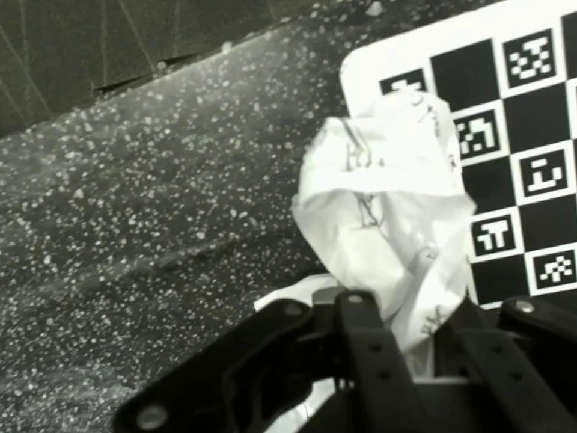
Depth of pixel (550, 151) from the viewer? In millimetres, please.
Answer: 153
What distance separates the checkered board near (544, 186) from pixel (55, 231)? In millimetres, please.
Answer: 210
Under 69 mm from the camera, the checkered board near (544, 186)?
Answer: nope
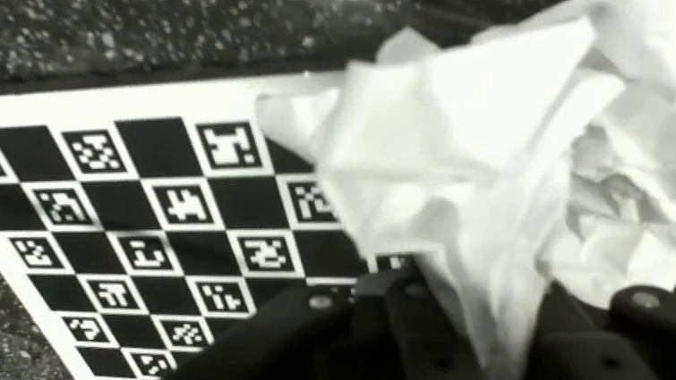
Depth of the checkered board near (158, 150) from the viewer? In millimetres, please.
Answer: 186
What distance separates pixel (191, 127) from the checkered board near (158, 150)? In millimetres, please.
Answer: 15
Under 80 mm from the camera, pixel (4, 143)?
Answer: nope
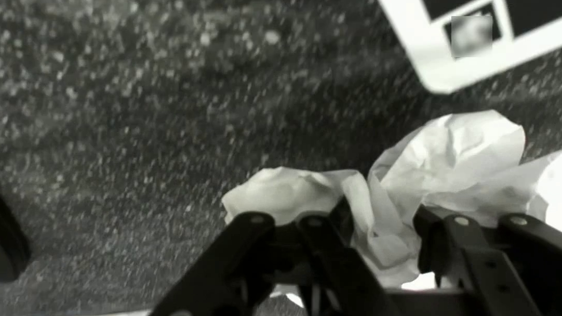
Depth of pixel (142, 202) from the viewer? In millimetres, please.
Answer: 232
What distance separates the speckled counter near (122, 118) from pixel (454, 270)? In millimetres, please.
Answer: 146
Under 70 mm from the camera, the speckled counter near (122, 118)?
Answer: nope
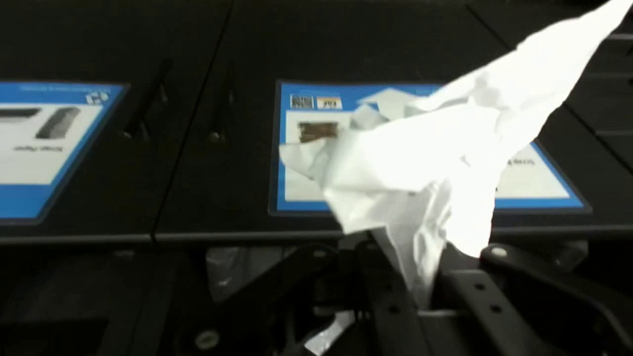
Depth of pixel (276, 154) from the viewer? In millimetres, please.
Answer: 370
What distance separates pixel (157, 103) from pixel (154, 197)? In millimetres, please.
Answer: 160
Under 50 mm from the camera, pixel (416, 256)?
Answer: nope
